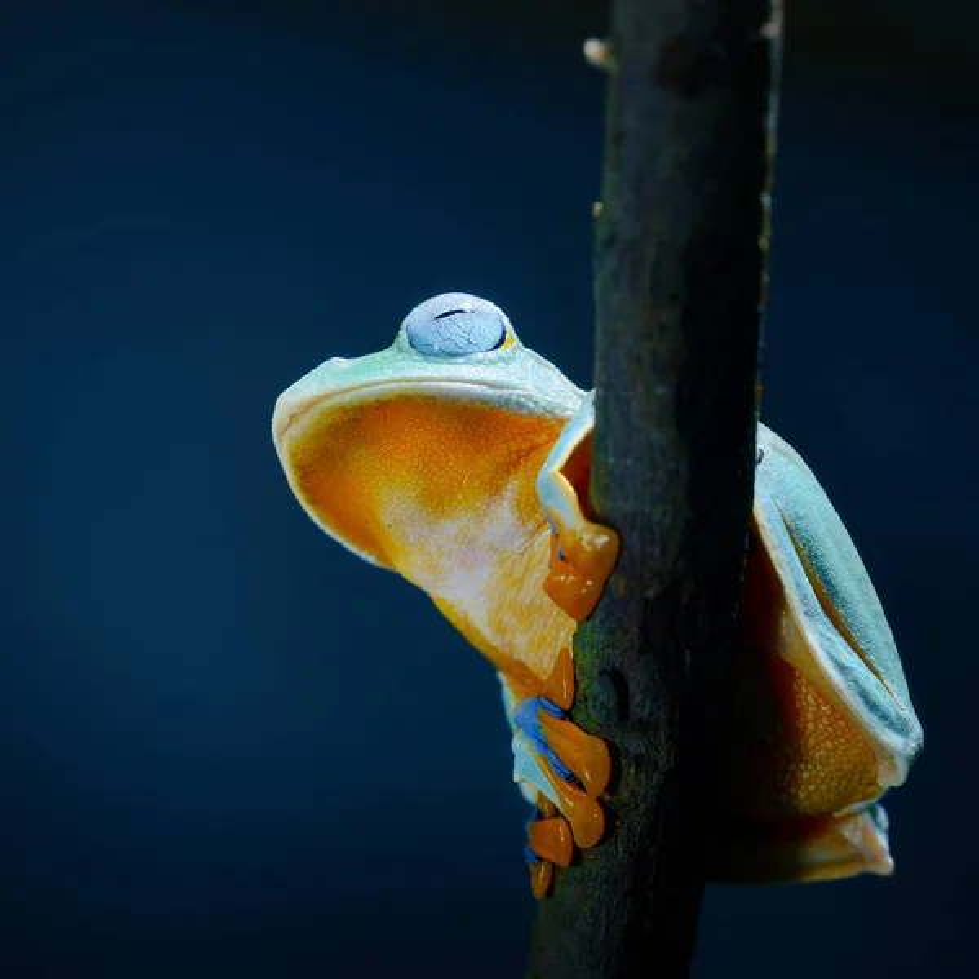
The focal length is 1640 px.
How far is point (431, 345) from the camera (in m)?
0.156
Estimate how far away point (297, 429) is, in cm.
16.0
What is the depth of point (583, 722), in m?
0.144
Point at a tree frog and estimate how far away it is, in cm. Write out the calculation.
Position in the image: (537, 567)
Edges: (312, 371), (890, 855)
Size in the image = sqrt((890 - 312)^2 + (855 - 371)^2) = 754 px
Physical size ≈ 7.2 cm
Distance from the camera = focal length * physical size / size in the image = 1640 * 7.2 / 754 = 15.7 cm
